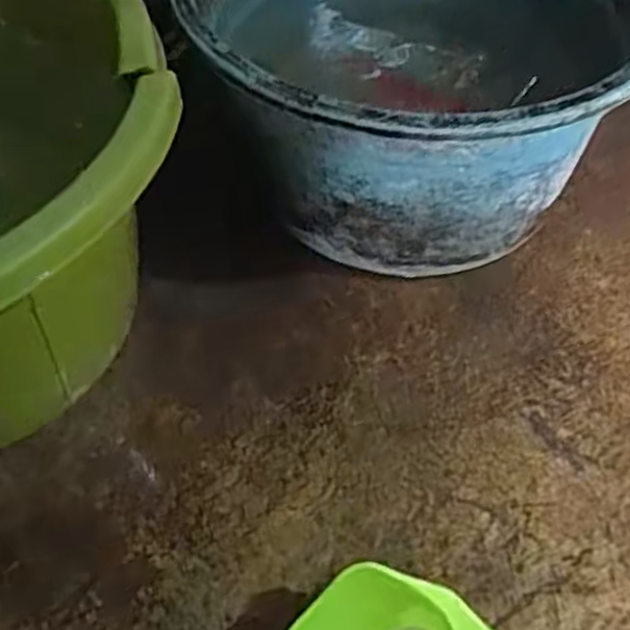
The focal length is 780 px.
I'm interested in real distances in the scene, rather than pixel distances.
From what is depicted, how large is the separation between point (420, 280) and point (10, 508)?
44.9 cm

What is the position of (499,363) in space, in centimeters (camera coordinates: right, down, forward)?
(18.6, 4.9, 78.2)

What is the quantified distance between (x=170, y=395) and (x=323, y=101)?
0.33m

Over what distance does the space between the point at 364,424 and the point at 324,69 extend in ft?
1.29

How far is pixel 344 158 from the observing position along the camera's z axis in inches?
26.71

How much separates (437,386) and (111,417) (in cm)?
31.4

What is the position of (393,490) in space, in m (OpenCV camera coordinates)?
(0.071, 0.158, 0.710)

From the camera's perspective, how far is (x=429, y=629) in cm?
58.0

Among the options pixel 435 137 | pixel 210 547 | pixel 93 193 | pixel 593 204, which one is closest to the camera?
pixel 93 193

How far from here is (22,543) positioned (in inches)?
27.42

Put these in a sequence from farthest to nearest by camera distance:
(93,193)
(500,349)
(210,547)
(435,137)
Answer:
(500,349) → (210,547) → (435,137) → (93,193)

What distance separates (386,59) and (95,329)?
1.387 feet

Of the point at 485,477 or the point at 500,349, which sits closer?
the point at 485,477

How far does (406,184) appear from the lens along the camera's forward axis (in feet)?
2.29

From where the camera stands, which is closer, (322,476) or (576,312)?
(322,476)

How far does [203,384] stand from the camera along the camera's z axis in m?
0.78

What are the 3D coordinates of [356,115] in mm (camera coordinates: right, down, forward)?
(32, -156, 598)

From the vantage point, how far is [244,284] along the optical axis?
2.817 ft

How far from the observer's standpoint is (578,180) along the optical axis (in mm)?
905

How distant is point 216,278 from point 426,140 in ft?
1.15

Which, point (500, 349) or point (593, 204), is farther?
point (593, 204)

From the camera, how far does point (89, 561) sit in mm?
685

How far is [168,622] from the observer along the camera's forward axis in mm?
654
